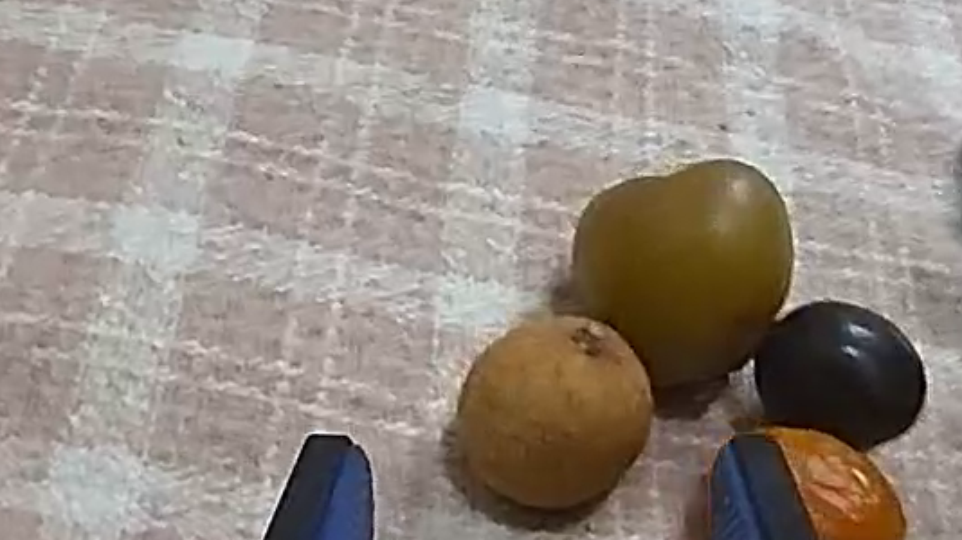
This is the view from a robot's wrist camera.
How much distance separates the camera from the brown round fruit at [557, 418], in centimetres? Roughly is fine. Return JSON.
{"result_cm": 13}

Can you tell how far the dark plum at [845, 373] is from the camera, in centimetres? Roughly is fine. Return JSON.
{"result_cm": 15}

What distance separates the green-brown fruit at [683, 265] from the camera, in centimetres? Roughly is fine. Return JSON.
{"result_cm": 15}

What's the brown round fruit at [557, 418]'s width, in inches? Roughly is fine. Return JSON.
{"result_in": 1}

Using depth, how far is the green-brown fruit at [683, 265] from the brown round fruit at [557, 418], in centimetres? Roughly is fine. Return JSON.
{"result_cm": 3}

